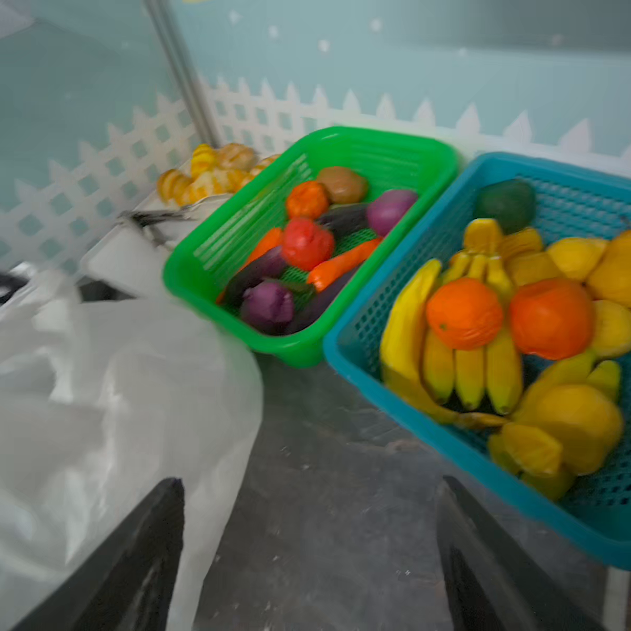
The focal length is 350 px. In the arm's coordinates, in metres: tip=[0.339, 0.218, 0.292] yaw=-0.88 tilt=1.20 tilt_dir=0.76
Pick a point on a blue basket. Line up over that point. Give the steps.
Blue basket: at (620, 514)
Spot straight below the gripper: (360, 593)
Gap right in the picture ≈ 0.184 m
Gap up in the picture ≈ 0.031 m
Picture right, in the arm's axes = (cos(yaw), sin(yaw)) = (cos(-0.88), sin(-0.88)) = (0.637, -0.771)
Picture up, in the arm's axes = (-sin(yaw), cos(yaw)) = (0.771, 0.637)
Move = gap right · picture right + gap up · picture up = 0.184 · (0.637, -0.771) + 0.031 · (0.771, 0.637) = (0.141, -0.122) m
Goal = tip + move = (0.339, 0.218) + (0.141, -0.122) = (0.480, 0.096) m
Length of the move = √(0.141² + (-0.122)²) = 0.186 m
Lined up before the move (within 0.02 m)? 0.186 ≥ 0.02, so no
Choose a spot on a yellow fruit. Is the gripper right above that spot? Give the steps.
Yellow fruit: at (627, 279)
Spot straight below the gripper: (360, 593)
Gap right in the picture ≈ 0.297 m
Gap up in the picture ≈ 0.224 m
Picture right, in the arm's axes = (cos(yaw), sin(yaw)) = (cos(-0.88), sin(-0.88)) = (0.637, -0.771)
Picture up, in the arm's axes = (-sin(yaw), cos(yaw)) = (0.771, 0.637)
Move = gap right · picture right + gap up · picture up = 0.297 · (0.637, -0.771) + 0.224 · (0.771, 0.637) = (0.362, -0.086) m
Goal = tip + move = (0.339, 0.218) + (0.362, -0.086) = (0.701, 0.132) m
Length of the move = √(0.362² + (-0.086)²) = 0.372 m
Lined up (within 0.02 m)? 0.372 ≥ 0.02, so no
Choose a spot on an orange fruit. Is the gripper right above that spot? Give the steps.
Orange fruit: at (462, 307)
Spot straight below the gripper: (360, 593)
Gap right in the picture ≈ 0.124 m
Gap up in the picture ≈ 0.195 m
Picture right, in the arm's axes = (cos(yaw), sin(yaw)) = (cos(-0.88), sin(-0.88)) = (0.637, -0.771)
Picture up, in the arm's axes = (-sin(yaw), cos(yaw)) = (0.771, 0.637)
Move = gap right · picture right + gap up · picture up = 0.124 · (0.637, -0.771) + 0.195 · (0.771, 0.637) = (0.229, 0.029) m
Goal = tip + move = (0.339, 0.218) + (0.229, 0.029) = (0.568, 0.247) m
Length of the move = √(0.229² + 0.029²) = 0.231 m
Lined up (within 0.02 m)? 0.231 ≥ 0.02, so no
